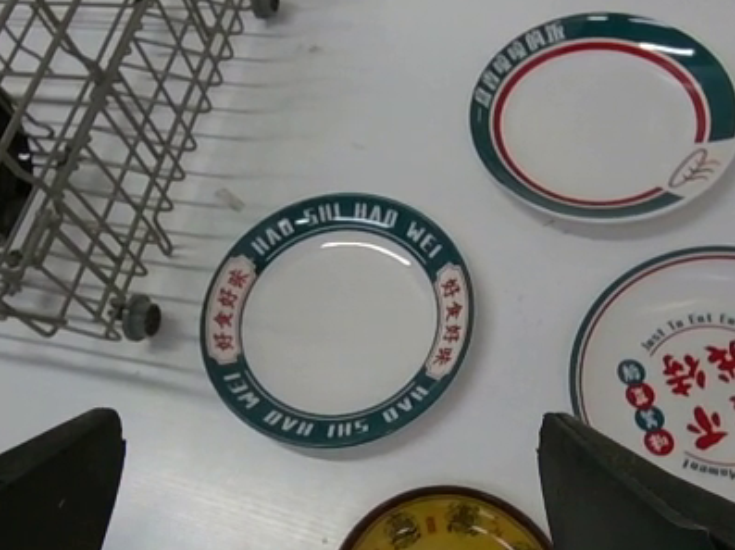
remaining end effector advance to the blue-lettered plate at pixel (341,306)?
about 28 cm
